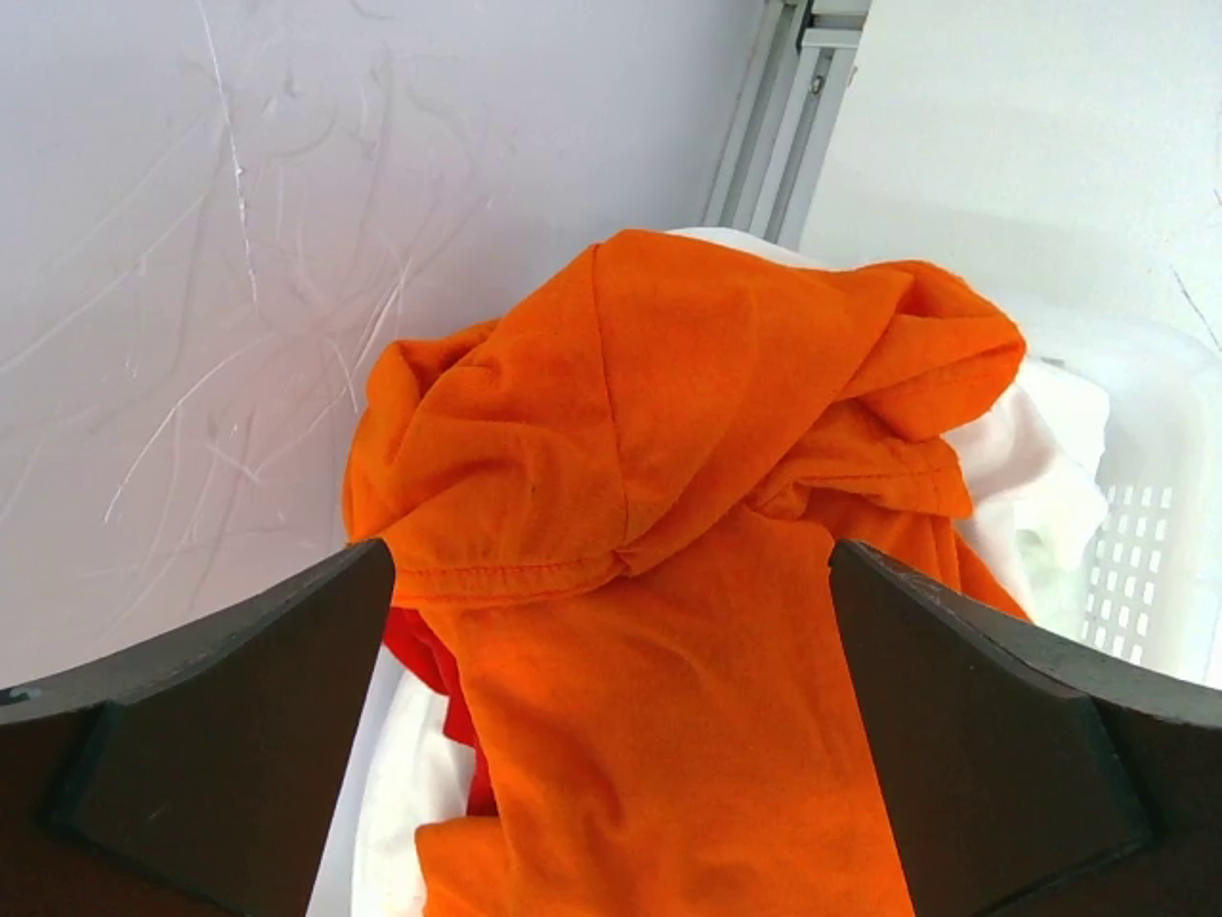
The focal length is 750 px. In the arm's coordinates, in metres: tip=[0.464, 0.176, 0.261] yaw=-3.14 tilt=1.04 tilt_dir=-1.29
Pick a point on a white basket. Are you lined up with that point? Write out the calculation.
White basket: pixel (1152, 568)
Where the gripper would land if lowered straight down: (666, 553)
Offset right in the picture ≈ 0.120 m
Offset up in the picture ≈ -0.006 m
Picture right, in the arm's axes = (cos(yaw), sin(yaw)) = (cos(-3.14), sin(-3.14)) = (-1.000, -0.002)
Picture up, in the arm's axes = (-sin(yaw), cos(yaw)) = (0.002, -1.000)
Move = offset right * picture right + offset up * picture up = 0.120 * (-1.000, -0.002) + (-0.006) * (0.002, -1.000) = (-0.120, 0.006) m
Target = tip + move = (0.464, 0.176) + (-0.120, 0.006) = (0.344, 0.182) m
Distance to move = sqrt((-0.120)^2 + 0.006^2) = 0.120 m
Lined up (within 0.02 m)? 0.120 >= 0.02, so no
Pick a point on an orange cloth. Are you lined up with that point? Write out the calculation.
Orange cloth: pixel (613, 478)
Where the gripper would land if lowered straight down: (666, 553)
Offset right in the picture ≈ -0.010 m
Offset up in the picture ≈ 0.017 m
Picture right, in the arm's axes = (cos(yaw), sin(yaw)) = (cos(-3.14), sin(-3.14)) = (-1.000, -0.002)
Picture up, in the arm's axes = (-sin(yaw), cos(yaw)) = (0.002, -1.000)
Move = offset right * picture right + offset up * picture up = -0.010 * (-1.000, -0.002) + 0.017 * (0.002, -1.000) = (0.010, -0.017) m
Target = tip + move = (0.464, 0.176) + (0.010, -0.017) = (0.474, 0.159) m
Distance to move = sqrt(0.010^2 + (-0.017)^2) = 0.01972 m
Lined up (within 0.02 m)? 0.01972 < 0.02, so yes
